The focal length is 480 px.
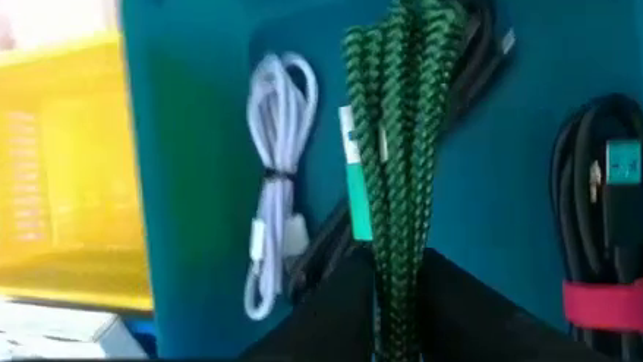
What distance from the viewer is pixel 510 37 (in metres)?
0.18

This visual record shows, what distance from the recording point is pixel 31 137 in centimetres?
29.8

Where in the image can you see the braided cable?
(394, 153)

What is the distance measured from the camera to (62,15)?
303mm

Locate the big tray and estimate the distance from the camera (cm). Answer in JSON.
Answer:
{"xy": [213, 21], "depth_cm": 20.8}

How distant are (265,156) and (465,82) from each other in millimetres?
91

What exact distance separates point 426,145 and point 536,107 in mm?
111

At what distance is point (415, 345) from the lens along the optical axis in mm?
90

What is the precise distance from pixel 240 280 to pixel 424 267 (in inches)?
5.69

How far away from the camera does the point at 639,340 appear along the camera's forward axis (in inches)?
5.55

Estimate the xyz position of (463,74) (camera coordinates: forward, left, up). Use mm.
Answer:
(175, -54, 40)

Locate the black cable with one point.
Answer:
[610,219]

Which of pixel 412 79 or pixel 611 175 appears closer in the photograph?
pixel 412 79

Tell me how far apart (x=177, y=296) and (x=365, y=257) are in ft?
0.40

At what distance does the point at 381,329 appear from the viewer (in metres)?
0.09

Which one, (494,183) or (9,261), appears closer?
(494,183)

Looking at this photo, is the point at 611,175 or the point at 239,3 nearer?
the point at 611,175

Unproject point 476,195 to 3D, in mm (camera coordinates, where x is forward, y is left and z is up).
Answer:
(190, -64, -6)

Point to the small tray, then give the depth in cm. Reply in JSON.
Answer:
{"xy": [30, 160], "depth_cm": 29.7}

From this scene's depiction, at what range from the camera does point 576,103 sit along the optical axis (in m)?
0.17

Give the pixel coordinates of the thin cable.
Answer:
(273,183)

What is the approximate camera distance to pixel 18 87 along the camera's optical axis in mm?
279
